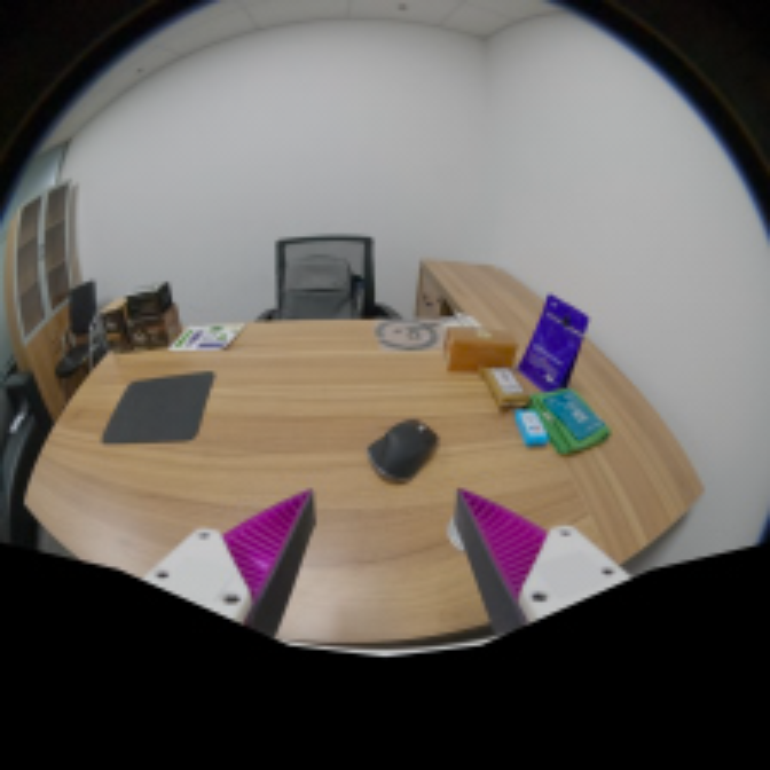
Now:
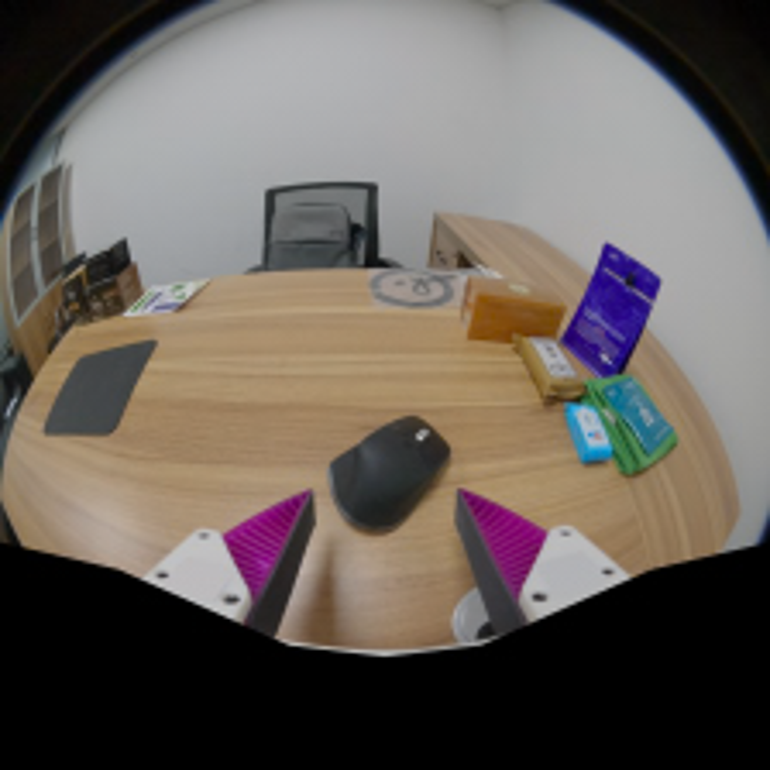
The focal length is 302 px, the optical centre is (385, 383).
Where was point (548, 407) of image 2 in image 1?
[502, 413]
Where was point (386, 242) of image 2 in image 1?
[380, 288]
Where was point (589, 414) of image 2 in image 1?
[531, 415]
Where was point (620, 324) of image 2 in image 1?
[559, 353]
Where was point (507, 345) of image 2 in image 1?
[474, 374]
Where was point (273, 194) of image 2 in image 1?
[283, 245]
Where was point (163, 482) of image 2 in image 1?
[251, 467]
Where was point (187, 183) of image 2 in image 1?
[195, 223]
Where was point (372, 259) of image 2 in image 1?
[370, 305]
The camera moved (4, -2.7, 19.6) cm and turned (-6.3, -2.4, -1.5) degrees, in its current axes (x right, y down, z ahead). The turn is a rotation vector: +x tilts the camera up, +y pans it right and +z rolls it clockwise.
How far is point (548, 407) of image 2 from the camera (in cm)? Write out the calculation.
Match in image 1: (502, 413)
Lens distortion: too large to triangulate
Estimated depth ~ 34.1 cm
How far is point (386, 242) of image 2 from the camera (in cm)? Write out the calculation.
Match in image 1: (380, 288)
Lens distortion: too large to triangulate
Estimated depth ~ 159.1 cm
